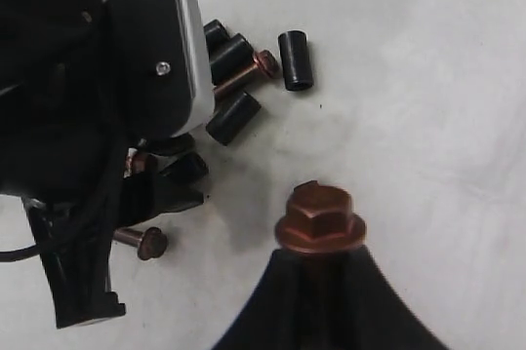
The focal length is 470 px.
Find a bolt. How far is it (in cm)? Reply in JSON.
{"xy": [150, 243], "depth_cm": 28.4}
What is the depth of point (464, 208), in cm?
26.3
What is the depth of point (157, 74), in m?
0.17
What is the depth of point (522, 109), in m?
0.26
